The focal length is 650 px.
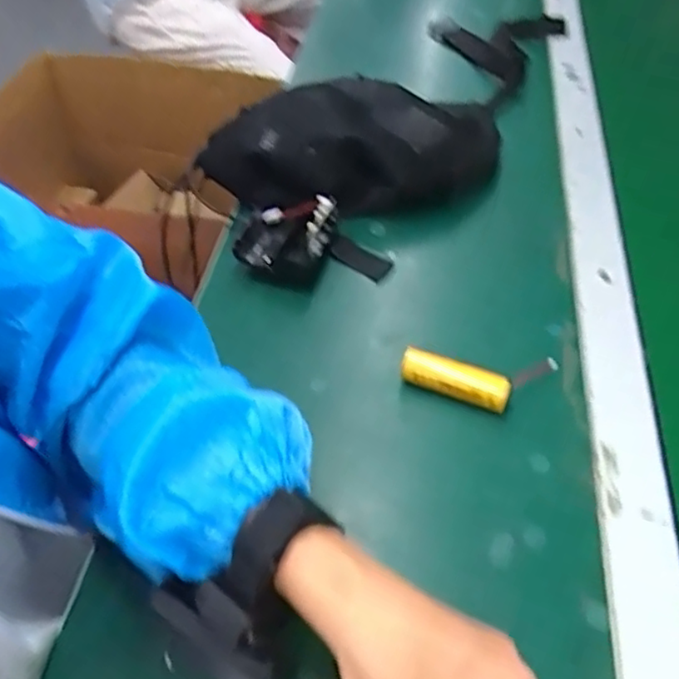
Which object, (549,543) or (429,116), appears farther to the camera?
(429,116)

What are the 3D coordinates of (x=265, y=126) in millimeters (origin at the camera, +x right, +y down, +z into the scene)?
(-67, -193, 593)

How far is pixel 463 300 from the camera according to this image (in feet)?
1.704

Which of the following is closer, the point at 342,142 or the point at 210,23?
the point at 342,142

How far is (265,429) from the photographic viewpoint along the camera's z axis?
0.313 meters

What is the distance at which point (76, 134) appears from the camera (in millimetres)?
1421

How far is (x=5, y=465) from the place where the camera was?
1.058 feet

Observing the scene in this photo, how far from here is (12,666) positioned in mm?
303

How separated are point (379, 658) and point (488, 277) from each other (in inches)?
13.59

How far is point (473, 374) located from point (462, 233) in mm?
167

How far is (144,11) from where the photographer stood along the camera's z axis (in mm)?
1306

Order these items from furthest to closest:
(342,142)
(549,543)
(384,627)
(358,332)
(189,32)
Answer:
(189,32) > (342,142) > (358,332) > (549,543) > (384,627)

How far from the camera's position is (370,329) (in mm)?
507

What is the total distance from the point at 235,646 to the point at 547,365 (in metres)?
0.295

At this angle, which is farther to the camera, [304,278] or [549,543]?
[304,278]

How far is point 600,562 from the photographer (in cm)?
37.8

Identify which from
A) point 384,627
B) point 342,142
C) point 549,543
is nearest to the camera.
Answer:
point 384,627

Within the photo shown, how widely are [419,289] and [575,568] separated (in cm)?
24.2

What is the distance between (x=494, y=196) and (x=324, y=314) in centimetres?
20.2

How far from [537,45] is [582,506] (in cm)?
56.3

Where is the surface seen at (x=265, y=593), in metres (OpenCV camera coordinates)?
(-0.033, 0.111, 0.285)

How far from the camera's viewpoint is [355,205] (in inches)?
22.71

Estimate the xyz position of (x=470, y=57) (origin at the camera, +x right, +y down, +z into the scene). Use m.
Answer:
(0.155, -0.334, 0.773)
